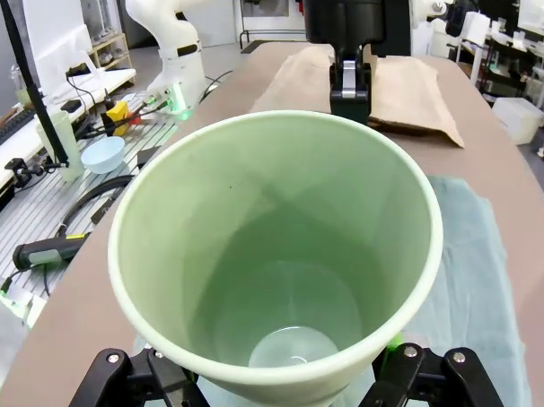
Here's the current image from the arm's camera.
Euclidean the spot at pixel (265, 353)–the spot at pixel (346, 237) (cm):
8
closest to lens, the spot at pixel (265, 353) or the spot at pixel (346, 237):
spot at pixel (346, 237)
distance between the spot at pixel (8, 125) and the spot at pixel (489, 10) (cm):
478
distance camera to the spot at pixel (489, 10) (cm):
296
the spot at pixel (74, 21) observed depth (cm):
97
